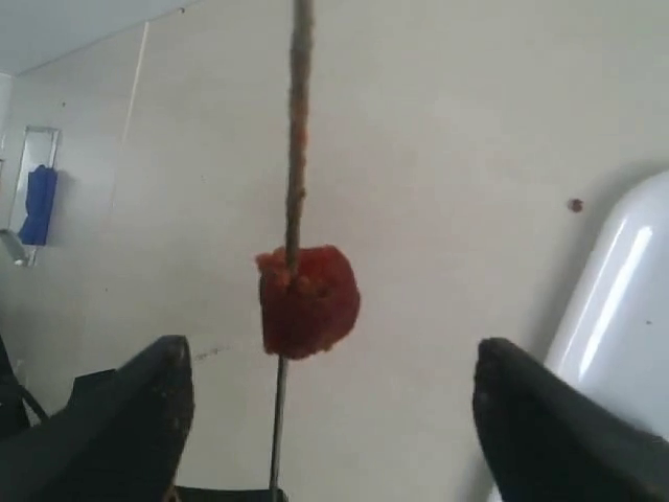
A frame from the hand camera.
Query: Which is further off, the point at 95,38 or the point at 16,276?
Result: point at 16,276
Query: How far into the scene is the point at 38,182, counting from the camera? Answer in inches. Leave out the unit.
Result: 41
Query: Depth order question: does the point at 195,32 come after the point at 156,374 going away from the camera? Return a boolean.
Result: true
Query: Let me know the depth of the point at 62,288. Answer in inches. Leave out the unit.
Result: 34
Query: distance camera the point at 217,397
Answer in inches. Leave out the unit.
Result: 18
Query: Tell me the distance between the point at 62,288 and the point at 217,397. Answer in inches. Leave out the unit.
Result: 22
